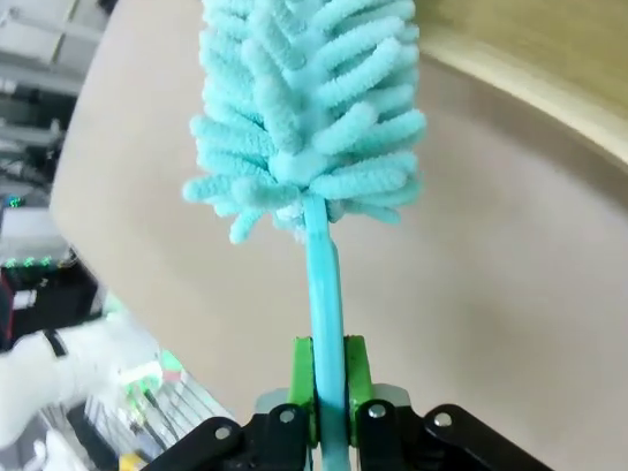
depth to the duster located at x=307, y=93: 14.0 cm
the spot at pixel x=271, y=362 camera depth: 41.2 cm
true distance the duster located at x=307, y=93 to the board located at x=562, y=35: 11.6 cm
